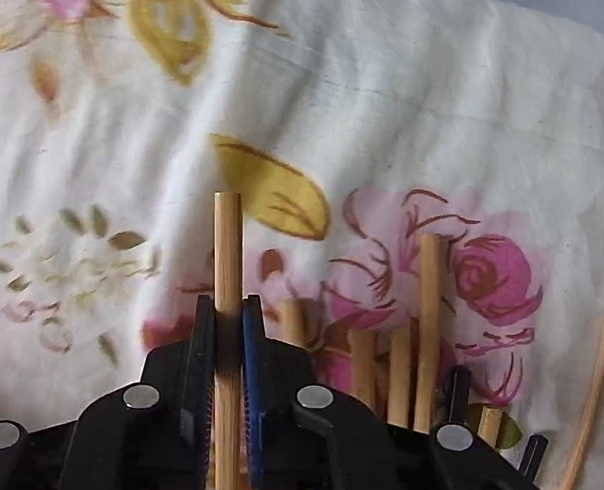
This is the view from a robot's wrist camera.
| sensor-to-point (x=461, y=275) distance (centimetres) | 13.5 |
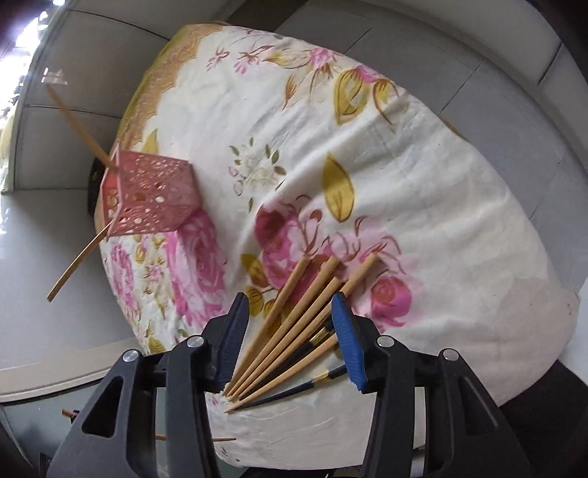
| sensor-to-point (x=437, y=171) distance (centimetres) | 12.3 |
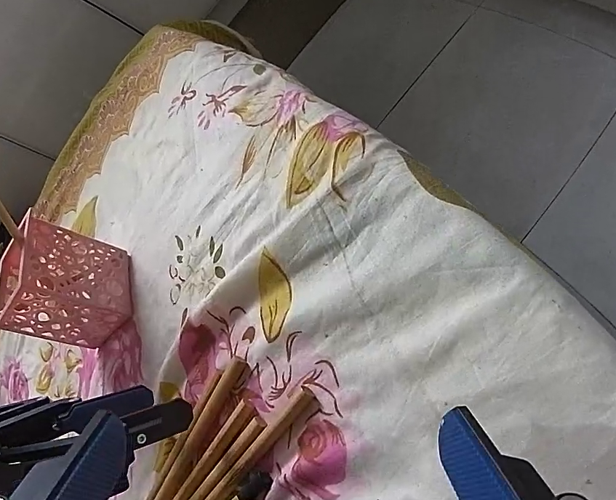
| sensor-to-point (x=510, y=177) distance (centimetres) | 50.8 |
